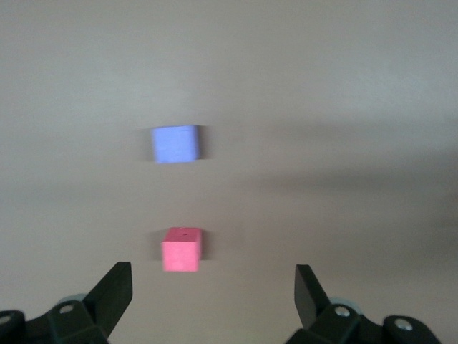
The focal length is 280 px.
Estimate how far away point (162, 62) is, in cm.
47.9
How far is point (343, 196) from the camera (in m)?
0.53
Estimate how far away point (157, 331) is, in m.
0.61
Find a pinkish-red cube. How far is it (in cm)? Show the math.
Location: (182, 243)
Endpoints: (181, 227), (181, 271)
Apparent span = 271 - 227 = 44 px
True span ≈ 8.1 cm
Distance from the camera = focal length · true span / apparent span = 280 · 8.1 / 44 = 51.5 cm
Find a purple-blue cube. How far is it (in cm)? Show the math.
Location: (175, 143)
Endpoints: (174, 126), (176, 162)
Apparent span = √((176 - 174)² + (162 - 126)²) = 36 px
True span ≈ 5.8 cm
Distance from the camera = focal length · true span / apparent span = 280 · 5.8 / 36 = 45.1 cm
